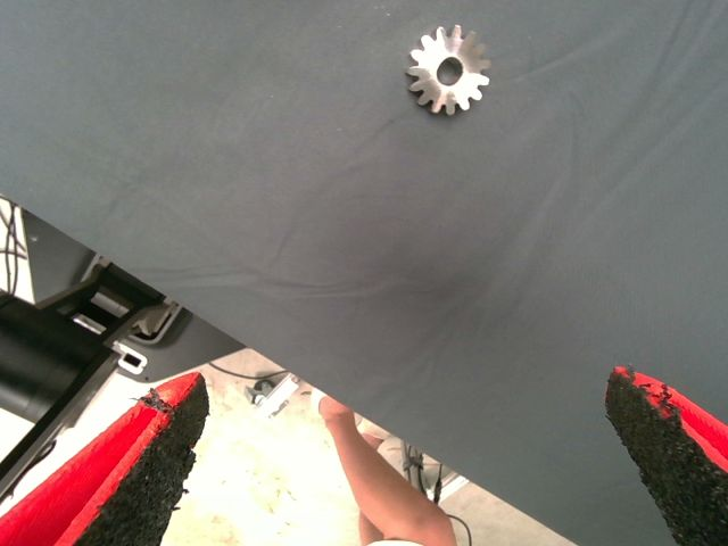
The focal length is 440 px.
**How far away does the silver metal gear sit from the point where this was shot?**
~10.3 inches.

